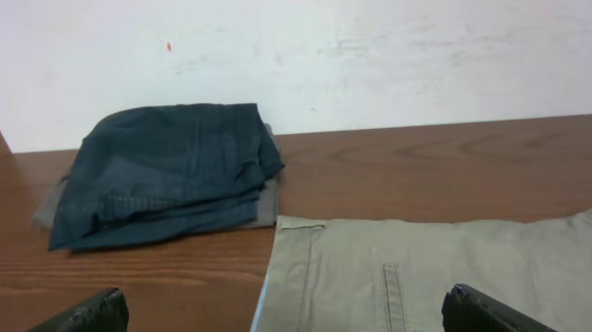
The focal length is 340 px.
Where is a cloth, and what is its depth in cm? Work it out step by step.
Pixel: (176, 163)
Opposite edges: (68, 181), (282, 165)
Size in pixels = sqrt((282 - 68)^2 + (181 - 165)^2) = 215 px
True size ≈ 25.9 cm
Depth = focal length * true size / size in pixels = 340 * 25.9 / 215 = 41.0 cm
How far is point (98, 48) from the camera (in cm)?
52.6
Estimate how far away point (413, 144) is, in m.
0.538
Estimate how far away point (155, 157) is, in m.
0.441
